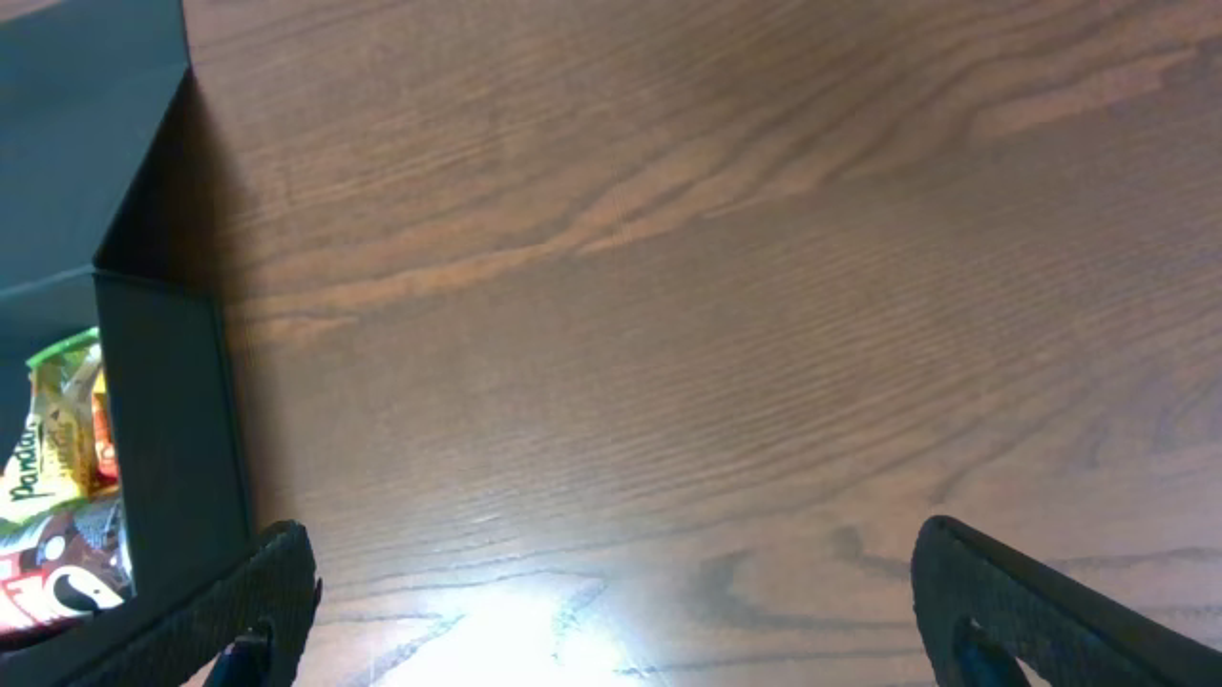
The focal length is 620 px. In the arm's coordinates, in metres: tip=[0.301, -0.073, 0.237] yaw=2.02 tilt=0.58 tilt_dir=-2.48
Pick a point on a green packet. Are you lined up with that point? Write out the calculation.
Green packet: pixel (52, 460)
Spot straight below the gripper: (669, 467)
Error right in the image ≈ -0.326 m
Error up in the image ≈ 0.000 m
Image right, in the arm's axes = (cos(yaw), sin(yaw)) = (cos(2.02), sin(2.02)) = (-0.434, 0.901)
Image up, in the arm's axes = (-sin(yaw), cos(yaw)) = (-0.901, -0.434)
Move = error right · image right + error up · image up = -0.326 · (-0.434, 0.901) + 0.000 · (-0.901, -0.434) = (0.141, -0.294) m
New position = tip + move = (0.301, -0.073) + (0.141, -0.294) = (0.442, -0.367) m
Distance to move = √(0.141² + (-0.294)²) = 0.326 m
Lined up (within 0.02 m)? 0.326 ≥ 0.02, so no
